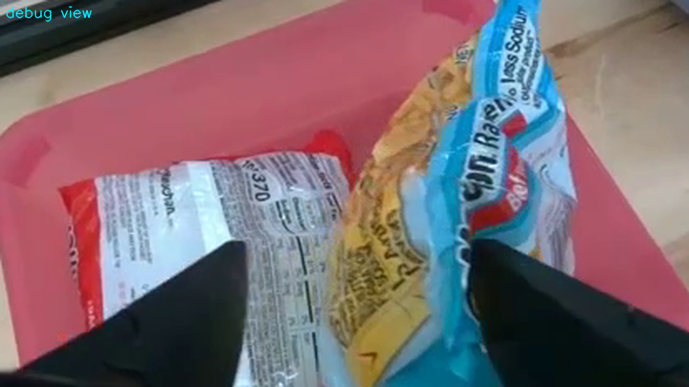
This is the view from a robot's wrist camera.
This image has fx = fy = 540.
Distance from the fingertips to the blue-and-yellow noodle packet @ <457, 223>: 20 mm.
